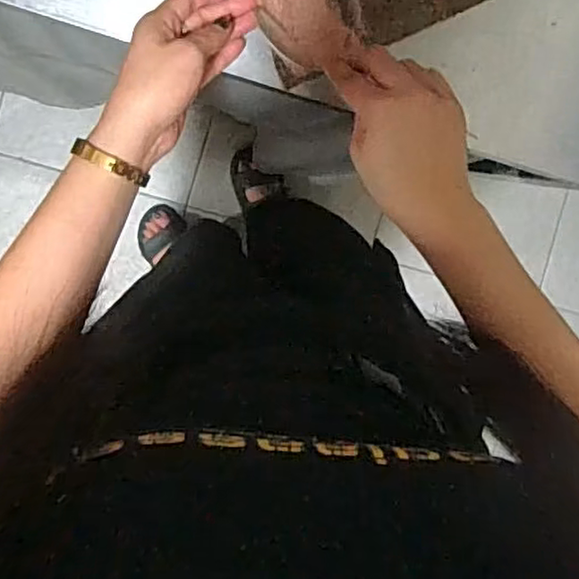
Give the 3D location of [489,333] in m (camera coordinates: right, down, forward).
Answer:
(0.112, 0.020, 0.369)

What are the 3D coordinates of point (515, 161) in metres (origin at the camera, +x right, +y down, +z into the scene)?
(0.183, -0.107, 0.502)

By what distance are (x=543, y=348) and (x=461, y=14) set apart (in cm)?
26.5

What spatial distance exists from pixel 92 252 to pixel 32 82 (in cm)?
62.6

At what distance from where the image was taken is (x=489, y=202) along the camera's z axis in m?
1.380

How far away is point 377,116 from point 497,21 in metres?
0.193

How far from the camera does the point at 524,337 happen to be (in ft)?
1.204

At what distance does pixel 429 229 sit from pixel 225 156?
92.1cm

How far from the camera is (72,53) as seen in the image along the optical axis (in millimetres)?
674

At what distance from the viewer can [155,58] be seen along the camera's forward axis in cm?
36.3

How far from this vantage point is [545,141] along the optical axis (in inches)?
19.79

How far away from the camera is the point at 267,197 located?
1.238m

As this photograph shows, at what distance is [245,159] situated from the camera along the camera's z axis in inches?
48.31

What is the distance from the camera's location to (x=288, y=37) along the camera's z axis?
0.434 metres

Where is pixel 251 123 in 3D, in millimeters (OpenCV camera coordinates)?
(-75, -334, 1206)

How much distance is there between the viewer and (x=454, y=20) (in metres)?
0.467
